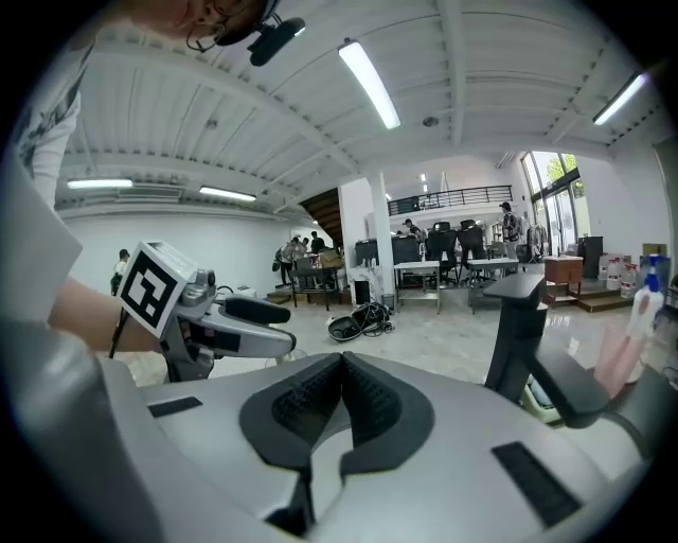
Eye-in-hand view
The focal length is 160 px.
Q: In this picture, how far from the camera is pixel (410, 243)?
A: Pixel (410, 243) sits about 118.8 in away.
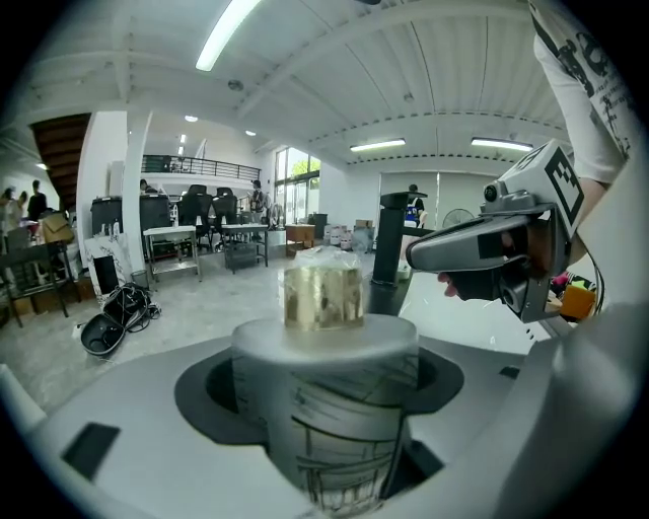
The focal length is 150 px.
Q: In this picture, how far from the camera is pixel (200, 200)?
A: Pixel (200, 200) sits about 82.6 in away.
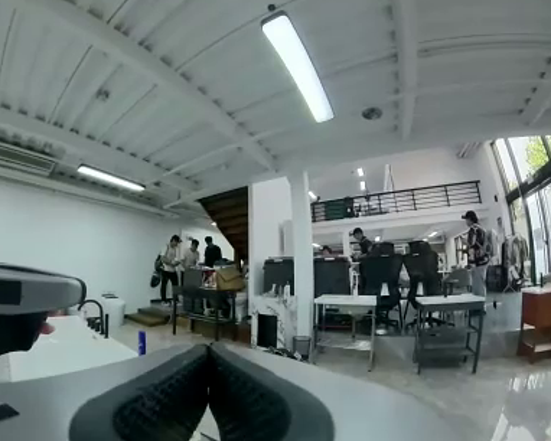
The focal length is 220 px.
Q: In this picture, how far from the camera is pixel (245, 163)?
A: Pixel (245, 163) sits about 152.2 in away.
